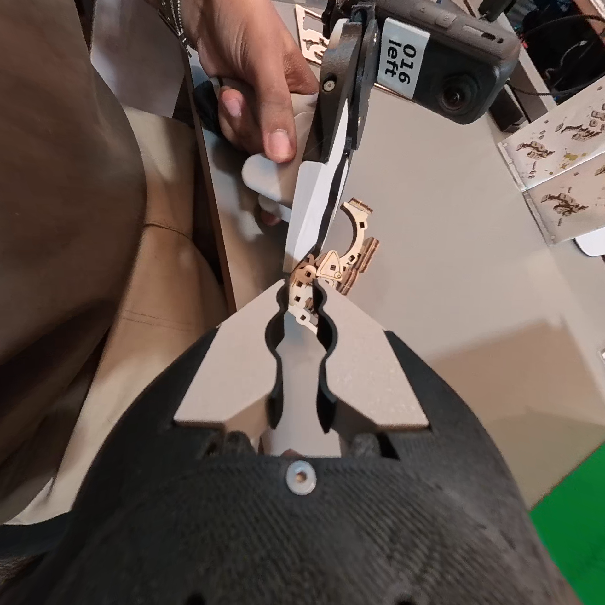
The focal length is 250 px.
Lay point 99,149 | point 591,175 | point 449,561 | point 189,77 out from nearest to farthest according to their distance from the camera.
point 449,561
point 99,149
point 189,77
point 591,175

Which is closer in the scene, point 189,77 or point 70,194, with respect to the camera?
point 70,194

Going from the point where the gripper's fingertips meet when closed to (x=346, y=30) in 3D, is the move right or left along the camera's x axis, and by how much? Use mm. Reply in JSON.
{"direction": "right", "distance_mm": 23}

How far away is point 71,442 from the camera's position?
18.3 centimetres

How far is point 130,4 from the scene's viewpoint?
1.968 ft

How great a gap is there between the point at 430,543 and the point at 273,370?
5.1 centimetres

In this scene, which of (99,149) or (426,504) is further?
(99,149)

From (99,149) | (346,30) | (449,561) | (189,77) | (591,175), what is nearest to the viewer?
(449,561)

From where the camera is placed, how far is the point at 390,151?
0.289 metres

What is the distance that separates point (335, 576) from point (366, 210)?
16.6 cm

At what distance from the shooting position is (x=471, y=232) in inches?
11.76

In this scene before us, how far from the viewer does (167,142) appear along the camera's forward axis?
270 millimetres

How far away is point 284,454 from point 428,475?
0.418ft

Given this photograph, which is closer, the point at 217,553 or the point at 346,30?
the point at 217,553

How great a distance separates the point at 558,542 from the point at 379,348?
0.226m

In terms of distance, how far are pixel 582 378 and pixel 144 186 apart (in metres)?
0.498

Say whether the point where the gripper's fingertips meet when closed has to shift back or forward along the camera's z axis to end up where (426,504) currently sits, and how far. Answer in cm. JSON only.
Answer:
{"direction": "back", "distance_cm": 10.6}

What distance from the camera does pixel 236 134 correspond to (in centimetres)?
18.4

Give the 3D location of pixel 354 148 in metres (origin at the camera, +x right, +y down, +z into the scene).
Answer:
(0.039, -0.116, 0.192)

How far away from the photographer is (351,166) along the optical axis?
0.259 m

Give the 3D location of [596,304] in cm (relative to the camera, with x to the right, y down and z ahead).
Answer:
(41.1, 0.3, 35.4)

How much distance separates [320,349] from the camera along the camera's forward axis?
7.35 inches

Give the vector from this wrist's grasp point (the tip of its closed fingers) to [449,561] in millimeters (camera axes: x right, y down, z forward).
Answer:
(23, 55, -112)

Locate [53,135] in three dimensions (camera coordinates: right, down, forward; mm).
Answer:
(-143, -96, 146)

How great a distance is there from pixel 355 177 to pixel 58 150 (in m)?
0.226

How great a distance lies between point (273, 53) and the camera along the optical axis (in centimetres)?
15.0

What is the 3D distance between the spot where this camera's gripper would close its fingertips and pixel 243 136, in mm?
115
